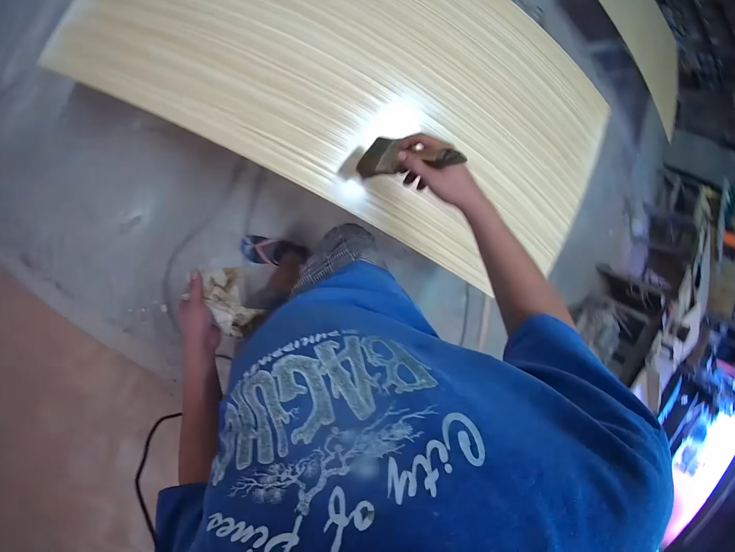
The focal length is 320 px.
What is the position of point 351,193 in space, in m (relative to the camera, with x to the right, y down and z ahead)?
(-0.031, -0.169, 0.632)

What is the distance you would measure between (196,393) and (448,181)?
47.2cm

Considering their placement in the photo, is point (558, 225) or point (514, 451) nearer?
point (514, 451)

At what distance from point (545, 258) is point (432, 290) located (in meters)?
0.795

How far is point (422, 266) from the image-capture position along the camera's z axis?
4.956 ft

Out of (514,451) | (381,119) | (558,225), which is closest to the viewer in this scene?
(514,451)

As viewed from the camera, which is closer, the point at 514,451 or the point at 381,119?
the point at 514,451

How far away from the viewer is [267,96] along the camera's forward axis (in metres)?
0.536

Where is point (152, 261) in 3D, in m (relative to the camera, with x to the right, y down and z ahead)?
(-0.970, -0.060, 1.192)

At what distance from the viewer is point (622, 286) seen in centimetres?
177.2

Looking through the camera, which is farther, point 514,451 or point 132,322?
point 132,322

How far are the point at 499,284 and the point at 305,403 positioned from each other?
287 millimetres

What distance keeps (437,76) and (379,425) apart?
0.689 m

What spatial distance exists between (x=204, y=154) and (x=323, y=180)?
3.090 ft

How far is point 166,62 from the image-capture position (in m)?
0.461

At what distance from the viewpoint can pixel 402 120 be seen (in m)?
0.608

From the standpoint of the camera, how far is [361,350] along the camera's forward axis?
29.4cm

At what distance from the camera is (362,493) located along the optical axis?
0.535ft

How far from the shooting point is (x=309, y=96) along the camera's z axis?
1.829 ft

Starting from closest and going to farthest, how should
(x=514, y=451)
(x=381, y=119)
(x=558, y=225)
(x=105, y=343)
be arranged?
(x=514, y=451)
(x=381, y=119)
(x=558, y=225)
(x=105, y=343)

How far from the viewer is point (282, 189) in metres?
1.262

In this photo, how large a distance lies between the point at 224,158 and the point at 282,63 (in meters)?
0.837

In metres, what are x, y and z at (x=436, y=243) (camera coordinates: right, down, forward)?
(0.155, -0.071, 0.697)
